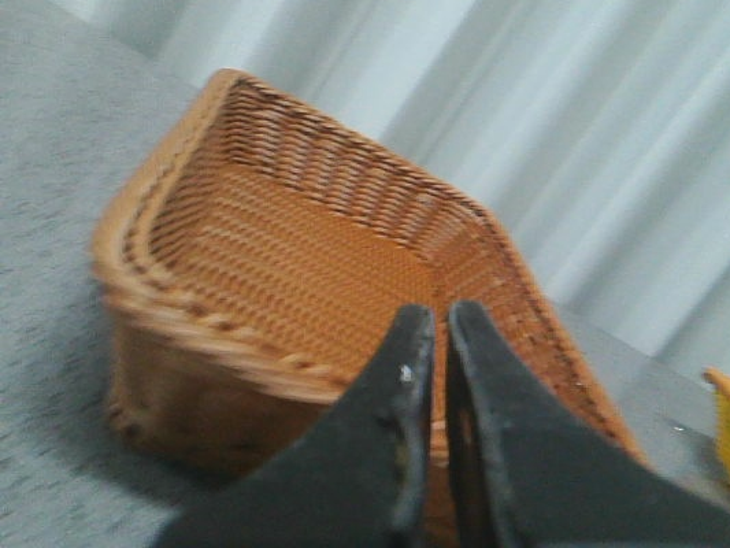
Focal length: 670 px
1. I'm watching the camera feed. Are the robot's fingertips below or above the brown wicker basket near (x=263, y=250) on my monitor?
Below
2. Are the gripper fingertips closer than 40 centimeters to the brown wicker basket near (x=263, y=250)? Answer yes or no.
Yes
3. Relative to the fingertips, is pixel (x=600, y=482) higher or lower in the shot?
Lower
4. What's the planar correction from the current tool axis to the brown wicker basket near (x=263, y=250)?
Left: 9.4 centimeters, down: 9.1 centimeters
